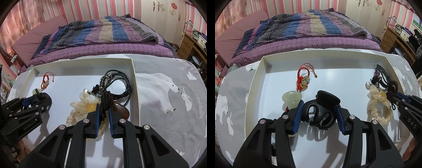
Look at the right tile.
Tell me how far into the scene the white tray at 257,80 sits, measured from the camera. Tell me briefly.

Around 128 millimetres.

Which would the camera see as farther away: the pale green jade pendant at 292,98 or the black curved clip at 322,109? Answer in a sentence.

The more distant is the pale green jade pendant.

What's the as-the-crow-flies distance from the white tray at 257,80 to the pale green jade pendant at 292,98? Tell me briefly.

About 88 millimetres apart.

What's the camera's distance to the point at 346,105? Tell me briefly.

Somewhere near 132 millimetres.

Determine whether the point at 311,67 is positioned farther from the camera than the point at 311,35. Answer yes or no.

no

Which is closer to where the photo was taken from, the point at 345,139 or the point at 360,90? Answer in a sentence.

That would be the point at 345,139.

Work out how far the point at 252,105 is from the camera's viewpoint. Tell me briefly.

About 104 millimetres.

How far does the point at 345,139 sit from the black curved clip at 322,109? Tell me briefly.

Roughly 73 millimetres in a straight line.

